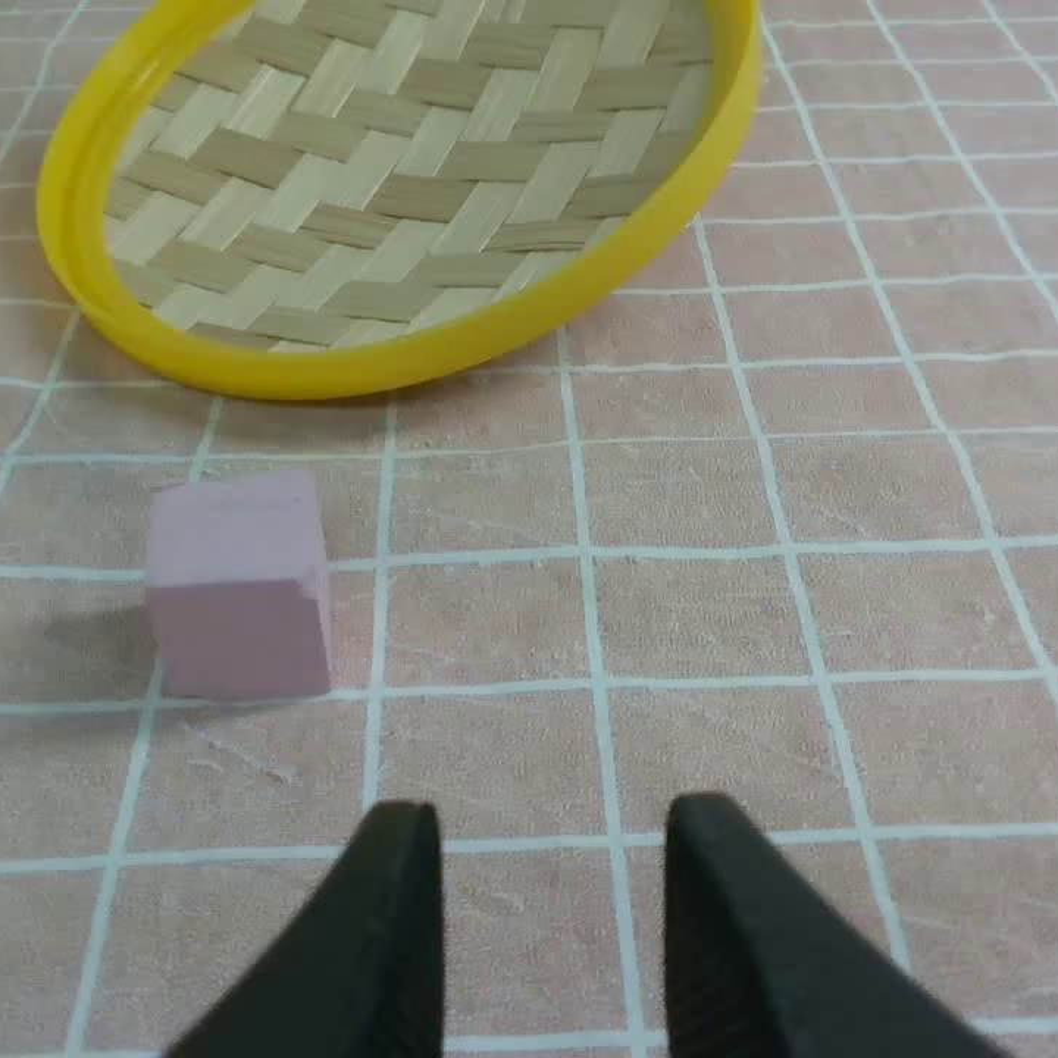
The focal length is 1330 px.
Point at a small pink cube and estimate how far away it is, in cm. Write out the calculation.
Location: (235, 531)
Edge pixels: (233, 480), (242, 699)
Size in the image = sqrt((242 - 233)**2 + (699 - 480)**2) = 219 px
True size ~ 4.7 cm
Depth = focal length * true size / size in the image = 1330 * 4.7 / 219 = 28.5 cm
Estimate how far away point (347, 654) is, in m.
0.295
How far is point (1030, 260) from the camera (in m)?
0.410
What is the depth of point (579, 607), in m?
0.303
